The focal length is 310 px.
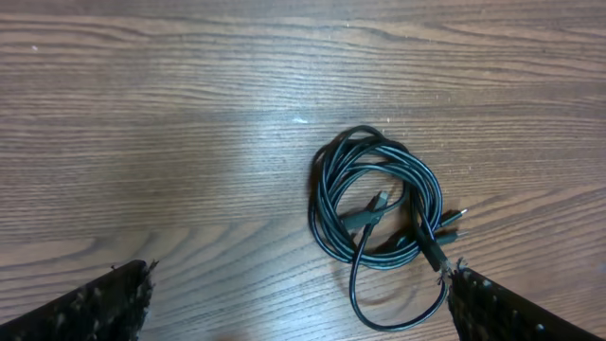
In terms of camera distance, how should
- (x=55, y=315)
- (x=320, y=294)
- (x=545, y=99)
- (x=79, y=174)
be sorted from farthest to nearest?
(x=545, y=99), (x=320, y=294), (x=79, y=174), (x=55, y=315)

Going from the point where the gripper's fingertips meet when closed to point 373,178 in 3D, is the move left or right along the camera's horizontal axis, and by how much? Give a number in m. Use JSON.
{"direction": "right", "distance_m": 0.063}

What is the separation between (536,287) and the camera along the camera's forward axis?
32.9cm

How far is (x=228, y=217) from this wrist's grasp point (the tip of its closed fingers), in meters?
0.17

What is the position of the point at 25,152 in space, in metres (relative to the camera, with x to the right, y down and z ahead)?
(-0.200, -0.013, 0.218)

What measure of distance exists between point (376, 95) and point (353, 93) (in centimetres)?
2.1

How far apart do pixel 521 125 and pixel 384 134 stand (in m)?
0.15

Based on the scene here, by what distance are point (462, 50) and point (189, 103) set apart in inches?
9.73

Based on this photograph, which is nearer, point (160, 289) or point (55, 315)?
point (55, 315)

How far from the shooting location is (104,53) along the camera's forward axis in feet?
0.73

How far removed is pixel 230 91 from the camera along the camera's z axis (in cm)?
24.4

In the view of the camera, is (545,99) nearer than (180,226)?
No

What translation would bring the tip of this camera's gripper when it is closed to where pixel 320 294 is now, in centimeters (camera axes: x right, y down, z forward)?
(1.6, 7.7, 18.1)

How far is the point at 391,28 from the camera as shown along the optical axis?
267 mm

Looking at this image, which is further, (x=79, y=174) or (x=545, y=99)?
(x=545, y=99)

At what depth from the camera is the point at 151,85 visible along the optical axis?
0.758 feet

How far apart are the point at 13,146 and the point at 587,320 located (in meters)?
0.58

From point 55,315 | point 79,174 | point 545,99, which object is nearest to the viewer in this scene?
point 55,315

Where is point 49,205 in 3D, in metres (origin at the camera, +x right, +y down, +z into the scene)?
(-0.187, 0.025, 0.224)

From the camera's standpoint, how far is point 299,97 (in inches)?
10.05

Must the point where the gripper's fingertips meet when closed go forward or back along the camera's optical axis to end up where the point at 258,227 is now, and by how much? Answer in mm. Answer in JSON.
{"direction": "forward", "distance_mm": 163}

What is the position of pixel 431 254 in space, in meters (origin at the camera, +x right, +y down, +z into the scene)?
(0.106, 0.069, 0.255)

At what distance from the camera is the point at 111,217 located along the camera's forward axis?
0.23m

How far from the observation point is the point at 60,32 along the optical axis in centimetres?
21.6

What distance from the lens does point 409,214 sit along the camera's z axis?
0.935 feet

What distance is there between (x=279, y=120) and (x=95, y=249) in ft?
0.57

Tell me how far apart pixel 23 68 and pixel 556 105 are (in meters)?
0.47
